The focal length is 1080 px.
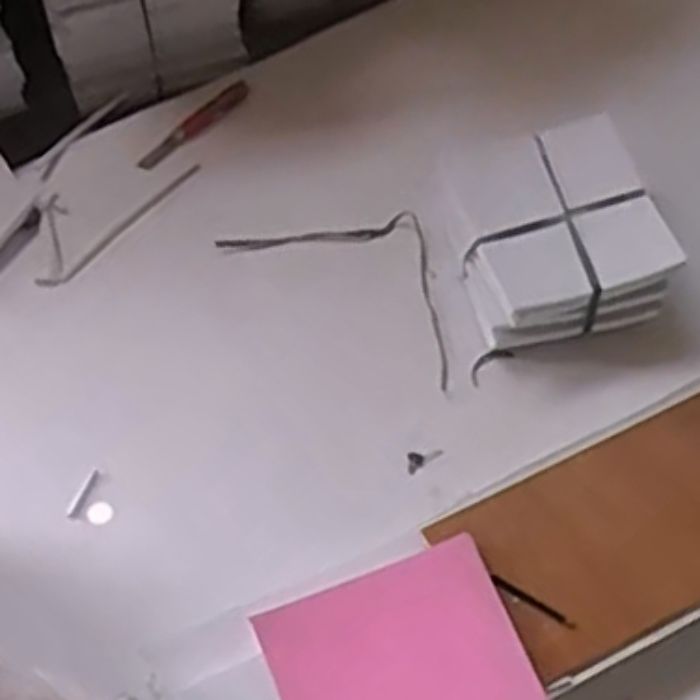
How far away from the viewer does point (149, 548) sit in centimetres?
131.2

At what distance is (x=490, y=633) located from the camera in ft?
3.73

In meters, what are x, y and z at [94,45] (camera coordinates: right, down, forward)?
(-0.385, -0.448, 1.696)

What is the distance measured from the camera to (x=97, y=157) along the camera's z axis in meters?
1.62

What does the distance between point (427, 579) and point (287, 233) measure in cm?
58.3

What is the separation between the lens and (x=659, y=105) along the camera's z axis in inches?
68.28

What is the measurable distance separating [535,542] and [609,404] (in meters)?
0.22

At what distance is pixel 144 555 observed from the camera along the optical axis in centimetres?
130.8

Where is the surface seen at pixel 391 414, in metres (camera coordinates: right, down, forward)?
(0.053, 0.085, 1.397)

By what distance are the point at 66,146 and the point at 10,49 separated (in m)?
0.17

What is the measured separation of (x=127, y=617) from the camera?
4.221 feet

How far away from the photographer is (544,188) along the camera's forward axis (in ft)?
4.98

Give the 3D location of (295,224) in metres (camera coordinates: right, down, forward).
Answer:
(-0.078, -0.171, 1.556)

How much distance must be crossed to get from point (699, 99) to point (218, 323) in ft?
2.74

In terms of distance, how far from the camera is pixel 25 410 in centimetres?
134.2

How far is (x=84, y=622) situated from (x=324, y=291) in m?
0.55

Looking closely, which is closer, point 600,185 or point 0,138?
point 600,185

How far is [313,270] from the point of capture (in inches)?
59.54

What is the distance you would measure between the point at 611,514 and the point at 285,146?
72.8 centimetres
